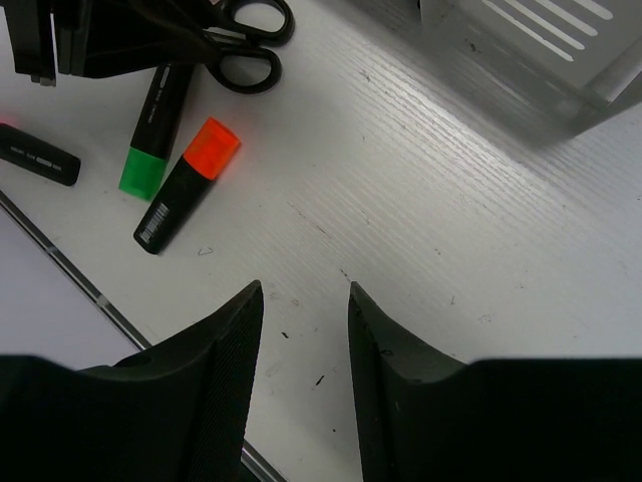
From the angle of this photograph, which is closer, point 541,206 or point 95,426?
point 95,426

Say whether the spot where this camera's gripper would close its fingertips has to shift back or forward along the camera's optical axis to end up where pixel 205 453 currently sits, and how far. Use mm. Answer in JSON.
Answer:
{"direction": "back", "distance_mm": 74}

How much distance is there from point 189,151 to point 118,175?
75 millimetres

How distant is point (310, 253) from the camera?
0.260m

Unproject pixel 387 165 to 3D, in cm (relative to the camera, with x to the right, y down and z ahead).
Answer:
(4.1, -5.0, 24.1)

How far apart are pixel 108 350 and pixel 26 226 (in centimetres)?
12.7

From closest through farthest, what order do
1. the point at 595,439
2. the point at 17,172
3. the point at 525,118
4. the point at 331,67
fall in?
1. the point at 595,439
2. the point at 525,118
3. the point at 331,67
4. the point at 17,172

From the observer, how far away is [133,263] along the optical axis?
0.983 feet

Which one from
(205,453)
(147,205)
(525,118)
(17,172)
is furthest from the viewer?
(17,172)

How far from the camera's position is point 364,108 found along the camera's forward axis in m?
0.242

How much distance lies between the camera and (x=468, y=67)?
224 mm

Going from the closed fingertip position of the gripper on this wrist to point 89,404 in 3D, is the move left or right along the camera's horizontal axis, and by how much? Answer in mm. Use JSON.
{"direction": "left", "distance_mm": 19}

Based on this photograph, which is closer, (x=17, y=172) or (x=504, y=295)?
(x=504, y=295)

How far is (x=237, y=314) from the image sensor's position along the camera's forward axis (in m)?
0.107

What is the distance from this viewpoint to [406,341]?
0.090m

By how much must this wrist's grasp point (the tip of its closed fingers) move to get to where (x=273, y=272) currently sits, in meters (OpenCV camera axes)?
(-0.026, 0.001, 0.119)

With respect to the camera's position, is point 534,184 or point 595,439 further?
point 534,184

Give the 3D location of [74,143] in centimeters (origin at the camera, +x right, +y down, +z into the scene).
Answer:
(-19.3, -8.1, 30.4)

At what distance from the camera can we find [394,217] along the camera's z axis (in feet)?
0.797

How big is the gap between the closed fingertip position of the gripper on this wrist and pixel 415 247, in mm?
113

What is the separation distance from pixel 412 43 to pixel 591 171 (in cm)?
12.4

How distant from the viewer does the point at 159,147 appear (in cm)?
27.0

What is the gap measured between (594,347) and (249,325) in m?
0.205

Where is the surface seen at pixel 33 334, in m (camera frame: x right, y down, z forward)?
(-0.247, 0.075, 0.333)

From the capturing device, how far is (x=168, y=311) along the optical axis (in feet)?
0.969

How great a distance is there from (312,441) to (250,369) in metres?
0.181
